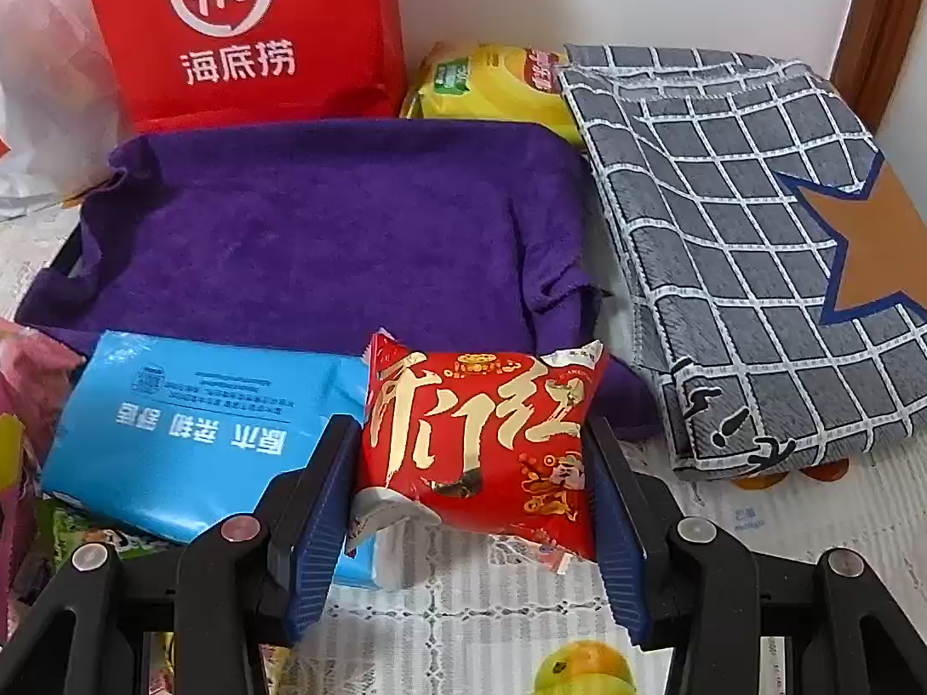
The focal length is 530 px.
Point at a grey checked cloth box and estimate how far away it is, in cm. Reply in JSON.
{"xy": [800, 328], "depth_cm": 25.0}
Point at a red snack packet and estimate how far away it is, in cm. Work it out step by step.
Position in the image: (469, 440)
Opposite edges: (363, 439), (581, 450)
Size in the image = √((581 - 363)² + (450 - 439)²) = 218 px
Real size ≈ 4.3 cm
Distance = focal length · real size / size in the image = 530 · 4.3 / 218 = 10.5 cm
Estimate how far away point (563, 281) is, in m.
0.25
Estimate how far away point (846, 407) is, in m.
0.21
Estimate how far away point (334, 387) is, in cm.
19.0
